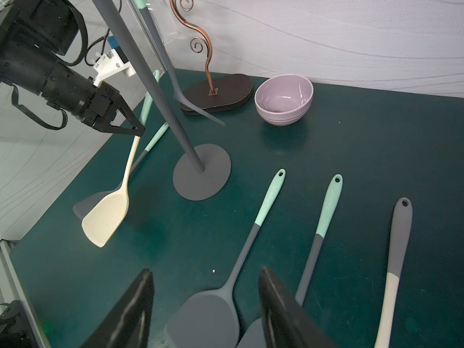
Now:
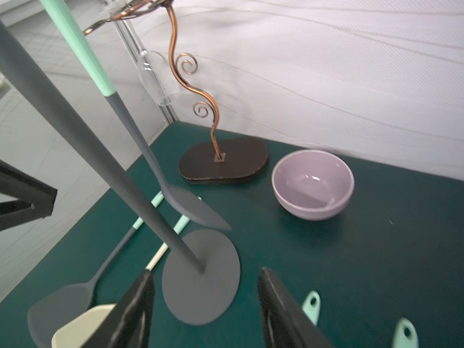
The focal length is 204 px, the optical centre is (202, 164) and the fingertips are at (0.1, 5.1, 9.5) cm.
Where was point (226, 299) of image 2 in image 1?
[220, 183]
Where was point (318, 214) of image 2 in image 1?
[288, 115]
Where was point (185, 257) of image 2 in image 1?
[193, 156]
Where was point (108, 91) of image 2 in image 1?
[142, 5]
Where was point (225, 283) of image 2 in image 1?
[219, 174]
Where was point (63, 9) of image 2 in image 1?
out of view
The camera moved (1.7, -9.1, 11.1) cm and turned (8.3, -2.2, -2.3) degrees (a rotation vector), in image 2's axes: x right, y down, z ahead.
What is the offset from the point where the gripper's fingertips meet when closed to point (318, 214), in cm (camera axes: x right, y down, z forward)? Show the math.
In image 1: (288, 115)
Lens distortion: small, but non-square pixels can throw off triangulation
Estimated depth ≈ 30.0 cm
Right of the camera ≈ 17.0 cm
Down from the camera ≈ 6.9 cm
Offset = (right, down, depth) − fingertips = (17.0, 6.9, 30.0) − (0.1, 5.1, 9.5) = (16.9, 1.8, 20.5) cm
Between the fingers? no
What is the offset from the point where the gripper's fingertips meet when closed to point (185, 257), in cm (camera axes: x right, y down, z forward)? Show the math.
In image 1: (193, 156)
Lens distortion: small, but non-square pixels can throw off triangulation
Estimated depth ≈ 30.5 cm
Right of the camera ≈ -2.5 cm
Down from the camera ≈ 13.0 cm
Offset = (right, down, depth) − fingertips = (-2.5, 13.0, 30.5) − (0.1, 5.1, 9.5) = (-2.6, 7.9, 21.0) cm
Between the fingers? no
